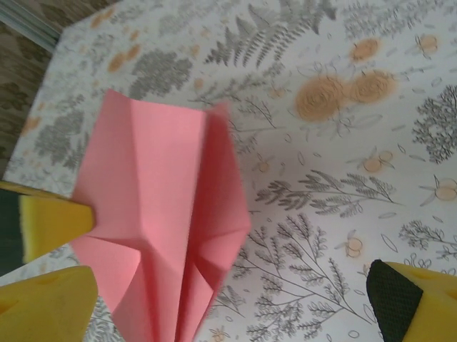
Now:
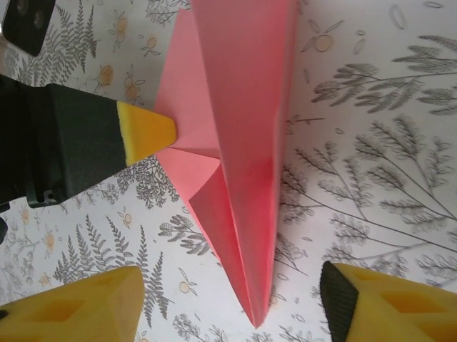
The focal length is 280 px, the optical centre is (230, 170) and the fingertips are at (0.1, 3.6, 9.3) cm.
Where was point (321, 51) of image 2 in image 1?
[262, 171]
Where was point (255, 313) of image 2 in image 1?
out of view
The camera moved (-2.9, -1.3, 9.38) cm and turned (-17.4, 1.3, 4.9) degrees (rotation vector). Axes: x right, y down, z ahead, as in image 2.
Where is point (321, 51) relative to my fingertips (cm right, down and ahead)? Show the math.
Same point in image 1: (262, 171)
Lens distortion: small
With the camera's turn undone = (262, 171) rotated by (17.4, -1.3, -4.9) degrees = (253, 81)
Parallax in x = 253 - 321 = -68 px
Pixels from centre = 253 - 230 = 23 px
Depth = (focal length * move right - pixels from centre * move ahead) / parallax = (280 * (-2.9) - 23 * 9.38) / (-68) = (-812 - 215.74) / (-68) = -1027.74 / (-68) = 15.1 cm
Right of the camera = (x - centre x) * depth / focal length = (321 - 230) * 15.1 / 280 = 4.9 cm
Down from the camera = (y - centre y) * depth / focal length = (51 - 170) * 15.1 / 280 = -6.4 cm
From the fingertips = (right, down, depth) - fingertips = (4.9, -6.4, 15.1) - (0.1, 3.6, 9.3) = (4.8, -10.0, 5.8) cm
Between the fingers? no
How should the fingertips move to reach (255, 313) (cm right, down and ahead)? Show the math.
Same point in image 1: out of view, so can't triangulate
Estimated depth: about 15.7 cm
Right of the camera = (x - centre x) * depth / focal length = (255 - 230) * 15.7 / 280 = 1.4 cm
Down from the camera = (y - centre y) * depth / focal length = (313 - 170) * 15.7 / 280 = 8.0 cm
From the fingertips = (right, down, depth) - fingertips = (1.4, 8.0, 15.7) - (0.1, 3.6, 9.3) = (1.3, 4.4, 6.4) cm
Between the fingers? no
